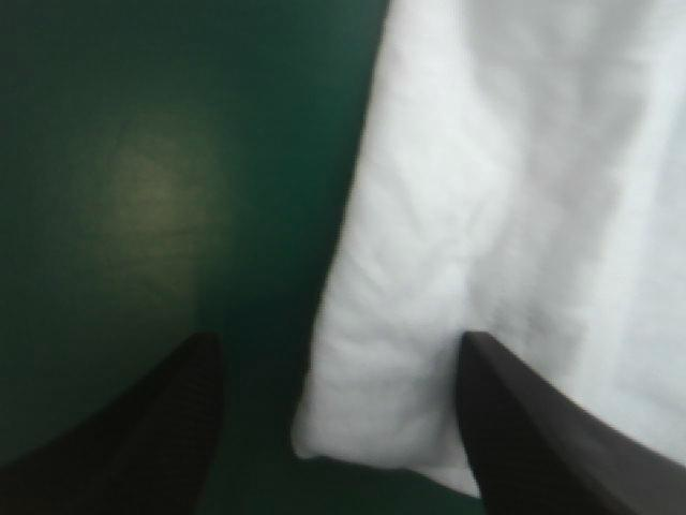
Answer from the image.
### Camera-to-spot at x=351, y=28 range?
11.9 cm

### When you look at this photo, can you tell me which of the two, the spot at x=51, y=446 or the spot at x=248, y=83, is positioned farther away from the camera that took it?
The spot at x=248, y=83

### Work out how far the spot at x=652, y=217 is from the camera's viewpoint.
11.9 cm

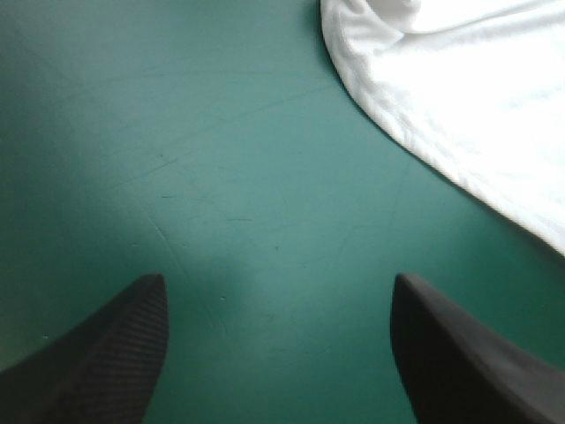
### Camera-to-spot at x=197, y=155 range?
25.3 cm

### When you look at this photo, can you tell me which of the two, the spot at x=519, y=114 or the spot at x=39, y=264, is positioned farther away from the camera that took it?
The spot at x=519, y=114

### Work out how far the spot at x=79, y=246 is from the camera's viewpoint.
23.1 cm

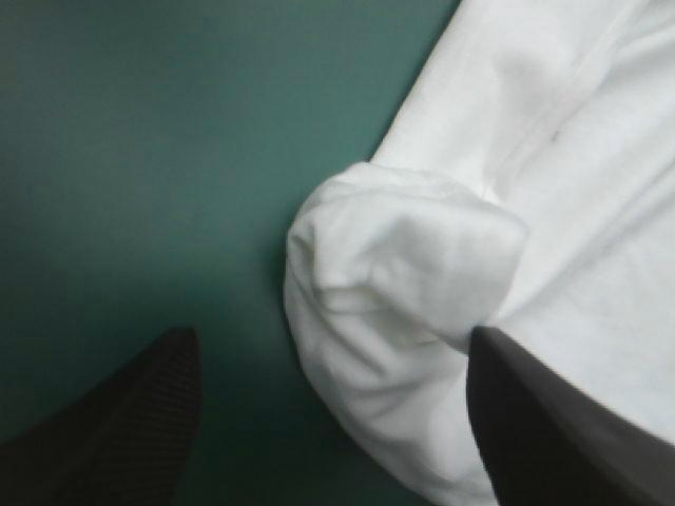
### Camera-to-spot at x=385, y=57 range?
18.7 cm

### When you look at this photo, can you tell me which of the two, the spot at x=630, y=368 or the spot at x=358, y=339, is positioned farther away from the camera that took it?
The spot at x=630, y=368

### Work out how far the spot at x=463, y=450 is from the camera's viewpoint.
15.1 cm

